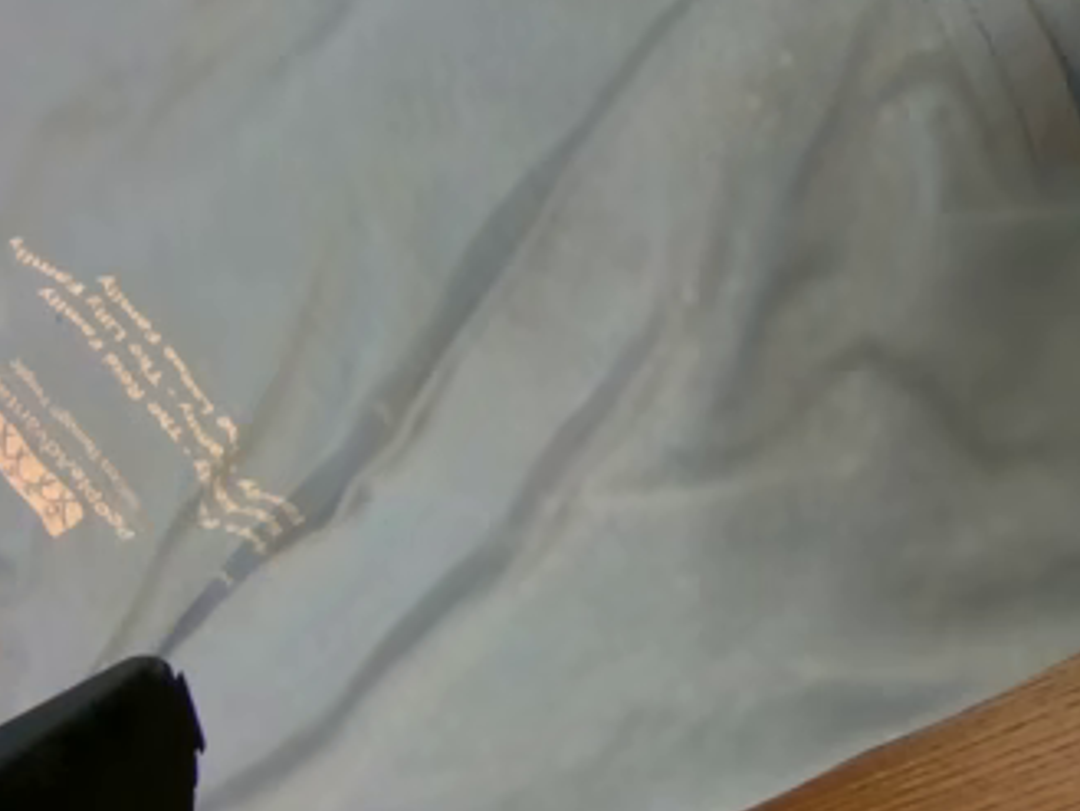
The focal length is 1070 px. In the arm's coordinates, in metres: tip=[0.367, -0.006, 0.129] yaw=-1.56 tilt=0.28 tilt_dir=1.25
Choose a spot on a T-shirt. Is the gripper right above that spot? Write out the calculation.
T-shirt: at (520, 247)
Going straight down, the gripper lands at: (865, 284)
Error right in the image: about -0.077 m
Error up in the image: about 0.001 m
Image right, in the arm's axes = (cos(yaw), sin(yaw)) = (cos(-1.56), sin(-1.56)) = (0.011, -1.000)
Image up, in the arm's axes = (-sin(yaw), cos(yaw)) = (1.000, 0.011)
Move = error right * image right + error up * image up = -0.077 * (0.011, -1.000) + 0.001 * (1.000, 0.011) = (0.000, 0.077) m
Goal = tip + move = (0.367, -0.006) + (0.000, 0.077) = (0.367, 0.071) m
Distance to move = sqrt(0.000^2 + 0.077^2) = 0.077 m
Lined up (within 0.02 m)? 0.077 >= 0.02, so no
